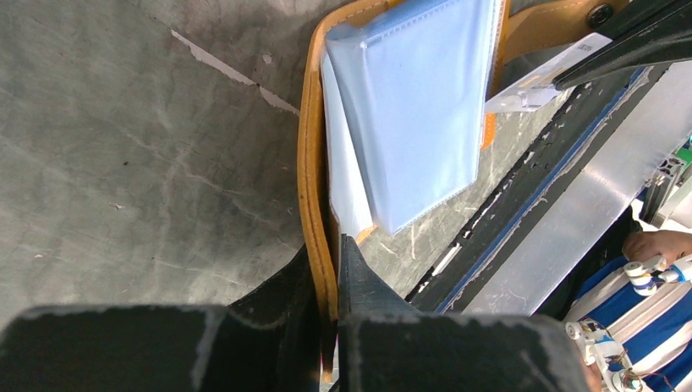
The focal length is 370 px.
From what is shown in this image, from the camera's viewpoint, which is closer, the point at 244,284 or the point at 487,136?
the point at 244,284

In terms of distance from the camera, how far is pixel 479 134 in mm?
162

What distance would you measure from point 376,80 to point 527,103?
0.112 m

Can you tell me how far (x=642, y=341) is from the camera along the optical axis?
769mm

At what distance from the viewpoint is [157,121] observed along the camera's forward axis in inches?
3.79

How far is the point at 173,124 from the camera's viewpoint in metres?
0.099

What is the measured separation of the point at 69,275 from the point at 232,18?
0.284 ft

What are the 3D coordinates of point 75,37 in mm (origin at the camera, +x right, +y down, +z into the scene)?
(-57, -33, 77)

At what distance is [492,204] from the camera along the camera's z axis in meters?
0.261

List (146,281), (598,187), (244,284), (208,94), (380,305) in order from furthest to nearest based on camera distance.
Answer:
(598,187), (244,284), (146,281), (208,94), (380,305)

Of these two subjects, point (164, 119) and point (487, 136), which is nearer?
point (164, 119)

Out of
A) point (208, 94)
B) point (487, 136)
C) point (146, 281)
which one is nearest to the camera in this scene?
point (208, 94)

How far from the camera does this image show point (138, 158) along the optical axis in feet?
0.324

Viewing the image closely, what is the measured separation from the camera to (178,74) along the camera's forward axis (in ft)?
0.304

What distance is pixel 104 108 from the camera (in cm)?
8.7

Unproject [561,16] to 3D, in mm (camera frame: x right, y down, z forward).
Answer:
(93, -77, 155)

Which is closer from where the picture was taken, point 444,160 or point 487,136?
point 444,160

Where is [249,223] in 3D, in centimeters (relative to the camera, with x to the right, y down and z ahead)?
(-3.6, 1.0, 13.5)

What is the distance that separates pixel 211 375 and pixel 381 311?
0.154 feet

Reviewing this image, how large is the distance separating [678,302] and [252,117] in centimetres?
107.0

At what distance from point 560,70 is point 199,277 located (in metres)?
0.177

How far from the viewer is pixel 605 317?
0.813 metres

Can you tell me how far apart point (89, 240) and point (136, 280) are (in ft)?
0.076
